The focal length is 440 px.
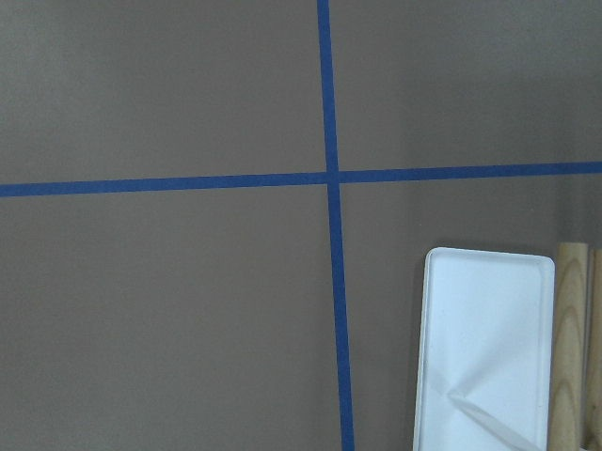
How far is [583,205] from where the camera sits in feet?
1.222

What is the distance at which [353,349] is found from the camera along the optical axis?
354 millimetres

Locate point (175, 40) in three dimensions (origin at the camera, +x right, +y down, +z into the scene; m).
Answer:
(-0.106, -0.157, 0.366)

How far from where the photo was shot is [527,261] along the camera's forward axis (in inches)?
14.32

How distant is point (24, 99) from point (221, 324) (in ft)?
0.802

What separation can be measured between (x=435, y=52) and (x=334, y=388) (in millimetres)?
295

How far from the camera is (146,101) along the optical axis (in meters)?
0.361

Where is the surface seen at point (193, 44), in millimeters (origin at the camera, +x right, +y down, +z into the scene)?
(-91, -154, 366)

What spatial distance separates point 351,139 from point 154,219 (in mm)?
175

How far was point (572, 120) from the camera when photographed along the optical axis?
0.378 metres

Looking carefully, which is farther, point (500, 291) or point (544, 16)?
point (544, 16)

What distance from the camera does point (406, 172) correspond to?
36.7cm

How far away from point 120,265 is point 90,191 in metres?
0.065

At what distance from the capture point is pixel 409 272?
1.184 feet

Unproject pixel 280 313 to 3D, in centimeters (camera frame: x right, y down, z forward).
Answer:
(-1.7, 6.9, 35.3)

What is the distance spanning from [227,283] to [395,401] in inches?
6.53

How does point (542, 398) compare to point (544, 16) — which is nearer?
point (542, 398)

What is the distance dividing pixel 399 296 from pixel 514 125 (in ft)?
0.582

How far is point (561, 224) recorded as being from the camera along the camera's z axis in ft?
1.214

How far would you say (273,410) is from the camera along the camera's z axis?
347 mm

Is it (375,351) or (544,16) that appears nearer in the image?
(375,351)
